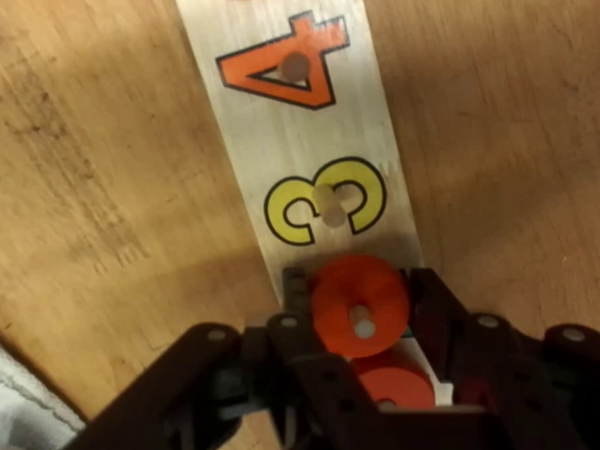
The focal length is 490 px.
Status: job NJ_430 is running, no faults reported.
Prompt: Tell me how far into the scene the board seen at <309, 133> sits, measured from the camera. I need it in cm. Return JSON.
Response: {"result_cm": 16.7}

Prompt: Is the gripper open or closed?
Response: Closed around a red disc.

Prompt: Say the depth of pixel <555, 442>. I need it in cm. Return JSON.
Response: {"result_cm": 7.9}

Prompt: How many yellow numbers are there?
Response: There is one yellow number.

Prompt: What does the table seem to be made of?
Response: The table seems to be made of wood.

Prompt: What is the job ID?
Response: NJ_430

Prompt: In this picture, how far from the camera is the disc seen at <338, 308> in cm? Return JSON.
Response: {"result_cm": 16.1}

